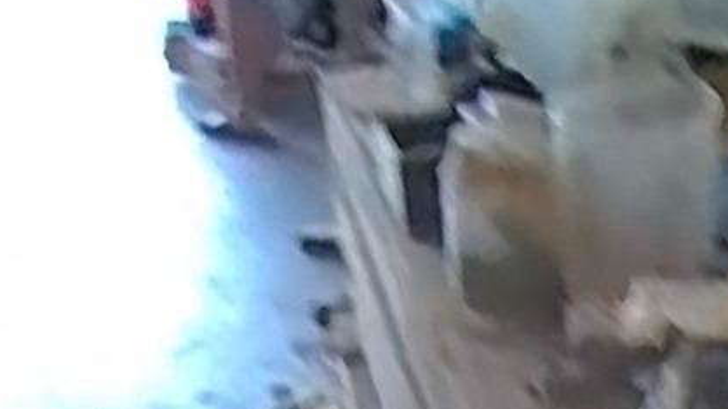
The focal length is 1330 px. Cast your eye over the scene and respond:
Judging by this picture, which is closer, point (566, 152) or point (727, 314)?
point (727, 314)

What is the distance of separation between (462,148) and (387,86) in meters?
0.516

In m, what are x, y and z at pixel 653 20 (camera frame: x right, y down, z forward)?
(0.286, -0.183, 1.308)

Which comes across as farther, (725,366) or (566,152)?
(566,152)

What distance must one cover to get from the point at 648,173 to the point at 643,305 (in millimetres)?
192

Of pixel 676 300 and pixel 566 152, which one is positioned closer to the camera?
pixel 676 300

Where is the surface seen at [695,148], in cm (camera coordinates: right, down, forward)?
(24.0, -4.1, 95.2)

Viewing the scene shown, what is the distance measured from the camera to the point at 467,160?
3.607ft

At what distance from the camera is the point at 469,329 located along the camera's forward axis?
0.996 meters

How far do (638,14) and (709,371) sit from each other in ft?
1.834

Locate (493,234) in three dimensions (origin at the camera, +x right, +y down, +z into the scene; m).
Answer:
(0.104, 0.023, 1.060)

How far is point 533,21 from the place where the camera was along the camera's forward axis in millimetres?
1327

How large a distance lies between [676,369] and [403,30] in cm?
77.0

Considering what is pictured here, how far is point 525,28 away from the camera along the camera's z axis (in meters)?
1.337

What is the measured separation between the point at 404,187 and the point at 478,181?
24.9 cm

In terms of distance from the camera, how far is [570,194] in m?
1.001

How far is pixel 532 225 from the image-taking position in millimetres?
1031

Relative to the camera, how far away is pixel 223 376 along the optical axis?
2.671 meters

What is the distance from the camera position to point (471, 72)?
1412 mm

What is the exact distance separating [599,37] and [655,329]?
576mm

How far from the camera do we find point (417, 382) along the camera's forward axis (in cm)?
129.0
